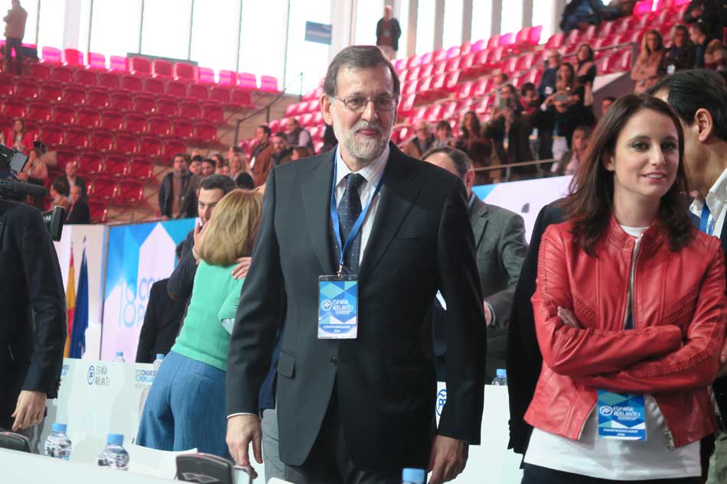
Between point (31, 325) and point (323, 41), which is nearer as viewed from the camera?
point (31, 325)

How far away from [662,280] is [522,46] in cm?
1505

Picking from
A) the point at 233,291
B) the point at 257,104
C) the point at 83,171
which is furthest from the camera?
the point at 257,104

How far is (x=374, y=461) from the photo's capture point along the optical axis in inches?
88.7

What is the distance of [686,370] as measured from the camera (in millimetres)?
1905

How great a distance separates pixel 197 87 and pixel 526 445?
57.0ft

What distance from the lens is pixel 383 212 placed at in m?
2.32

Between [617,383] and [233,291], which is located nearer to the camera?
[617,383]

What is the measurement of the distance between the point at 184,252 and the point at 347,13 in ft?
56.9

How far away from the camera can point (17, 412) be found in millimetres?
3336

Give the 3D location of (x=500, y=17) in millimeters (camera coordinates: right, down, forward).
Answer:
(2689, -4404, 20359)

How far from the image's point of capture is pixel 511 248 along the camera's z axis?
3982 millimetres

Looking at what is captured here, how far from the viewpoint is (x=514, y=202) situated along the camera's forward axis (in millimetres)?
6922

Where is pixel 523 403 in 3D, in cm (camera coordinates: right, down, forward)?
(34, 35, 223)

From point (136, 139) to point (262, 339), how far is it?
14842 mm

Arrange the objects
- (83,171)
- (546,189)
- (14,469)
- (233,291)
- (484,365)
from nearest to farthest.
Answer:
(14,469) < (484,365) < (233,291) < (546,189) < (83,171)

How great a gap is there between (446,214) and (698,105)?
1.97 feet

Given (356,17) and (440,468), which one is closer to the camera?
(440,468)

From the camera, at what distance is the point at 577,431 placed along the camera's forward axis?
1924 mm

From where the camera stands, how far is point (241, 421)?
2381mm

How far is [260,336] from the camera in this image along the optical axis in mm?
2461

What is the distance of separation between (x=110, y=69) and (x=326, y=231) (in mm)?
17452

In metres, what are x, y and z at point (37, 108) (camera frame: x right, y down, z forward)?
(-5.21, -2.14, 16.59)
